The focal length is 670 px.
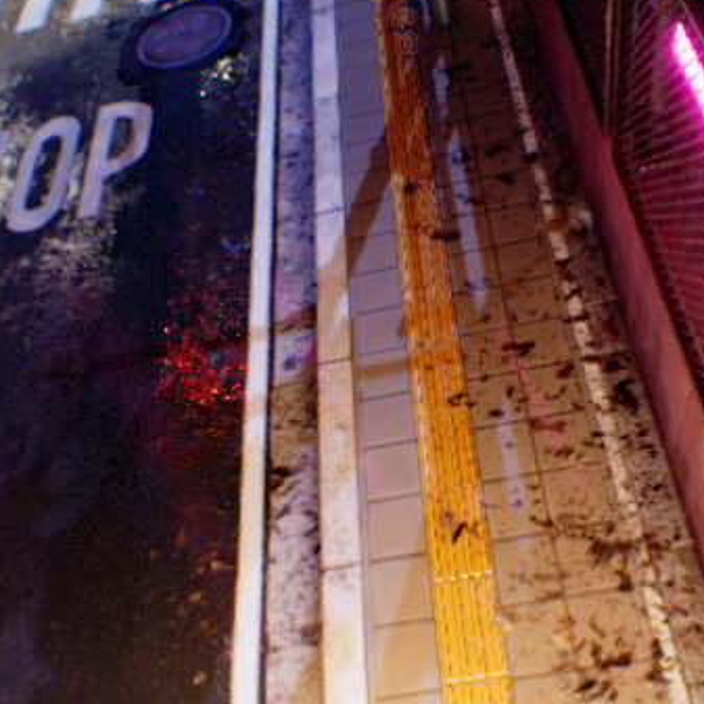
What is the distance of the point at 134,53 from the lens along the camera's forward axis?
307 inches

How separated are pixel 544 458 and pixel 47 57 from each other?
24.2 ft

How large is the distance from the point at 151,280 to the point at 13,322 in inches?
46.1

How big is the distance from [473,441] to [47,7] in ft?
26.4

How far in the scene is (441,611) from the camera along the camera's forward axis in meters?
3.32

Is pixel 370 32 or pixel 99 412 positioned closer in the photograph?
pixel 99 412

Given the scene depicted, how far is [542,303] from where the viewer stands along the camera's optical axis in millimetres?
4217

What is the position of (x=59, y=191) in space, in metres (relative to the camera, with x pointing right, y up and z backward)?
(-2.60, 1.43, -6.74)

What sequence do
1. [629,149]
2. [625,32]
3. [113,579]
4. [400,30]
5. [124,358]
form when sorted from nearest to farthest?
[625,32] → [629,149] → [113,579] → [124,358] → [400,30]

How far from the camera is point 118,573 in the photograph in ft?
14.1

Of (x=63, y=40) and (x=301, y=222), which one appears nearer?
(x=301, y=222)

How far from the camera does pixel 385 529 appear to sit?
145 inches

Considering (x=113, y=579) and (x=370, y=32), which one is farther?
(x=370, y=32)

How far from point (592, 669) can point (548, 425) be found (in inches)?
52.8

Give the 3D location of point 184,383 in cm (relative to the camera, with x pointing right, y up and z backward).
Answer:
(-115, -25, -500)

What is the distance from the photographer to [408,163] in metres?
5.31

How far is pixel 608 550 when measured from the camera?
3237 mm

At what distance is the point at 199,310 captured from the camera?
537cm

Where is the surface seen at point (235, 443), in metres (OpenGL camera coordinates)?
(-0.74, -0.63, -4.57)

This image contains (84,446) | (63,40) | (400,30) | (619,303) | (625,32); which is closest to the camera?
(625,32)

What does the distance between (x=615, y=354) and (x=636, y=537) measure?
1.13 m

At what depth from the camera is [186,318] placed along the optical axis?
536 centimetres

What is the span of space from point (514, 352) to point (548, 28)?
8.30ft
